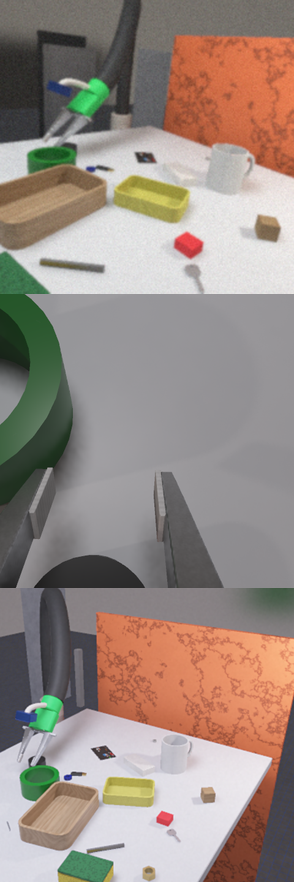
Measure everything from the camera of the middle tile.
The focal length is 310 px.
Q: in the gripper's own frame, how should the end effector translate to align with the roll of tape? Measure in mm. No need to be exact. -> 27 left, 22 up
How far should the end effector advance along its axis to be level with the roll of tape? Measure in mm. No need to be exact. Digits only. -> 14
